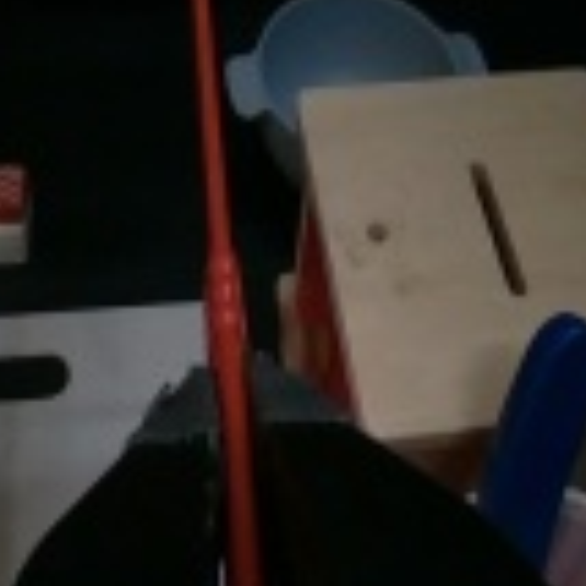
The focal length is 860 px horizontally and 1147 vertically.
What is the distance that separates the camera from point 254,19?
617mm

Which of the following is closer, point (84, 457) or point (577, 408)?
point (577, 408)

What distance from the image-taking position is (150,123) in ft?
1.789

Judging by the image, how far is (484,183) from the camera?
1.289ft

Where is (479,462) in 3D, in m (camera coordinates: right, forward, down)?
(0.070, 0.338, 0.049)

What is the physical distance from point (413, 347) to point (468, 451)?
0.036 meters

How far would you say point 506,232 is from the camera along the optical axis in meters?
0.376

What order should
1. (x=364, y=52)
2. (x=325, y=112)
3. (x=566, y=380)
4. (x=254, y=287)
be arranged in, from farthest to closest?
(x=364, y=52)
(x=254, y=287)
(x=325, y=112)
(x=566, y=380)

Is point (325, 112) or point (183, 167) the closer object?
point (325, 112)

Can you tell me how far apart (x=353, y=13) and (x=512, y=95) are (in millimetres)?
170

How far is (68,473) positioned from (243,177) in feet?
0.608

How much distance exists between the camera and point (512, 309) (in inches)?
13.87

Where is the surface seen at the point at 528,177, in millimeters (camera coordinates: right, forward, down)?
(103, 392, -38)

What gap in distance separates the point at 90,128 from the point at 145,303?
113mm

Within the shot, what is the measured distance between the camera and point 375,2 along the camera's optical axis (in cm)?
55.8

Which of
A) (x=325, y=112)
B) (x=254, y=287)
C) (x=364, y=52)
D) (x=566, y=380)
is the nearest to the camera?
(x=566, y=380)

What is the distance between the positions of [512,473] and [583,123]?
17.3 cm

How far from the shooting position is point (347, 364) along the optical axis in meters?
0.333

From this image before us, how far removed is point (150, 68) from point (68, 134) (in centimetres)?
7.1

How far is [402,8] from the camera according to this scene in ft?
1.820

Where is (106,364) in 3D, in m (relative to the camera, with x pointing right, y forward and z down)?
(-0.100, 0.450, 0.029)

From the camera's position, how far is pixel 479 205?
38.2cm

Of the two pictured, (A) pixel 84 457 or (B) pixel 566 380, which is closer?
(B) pixel 566 380
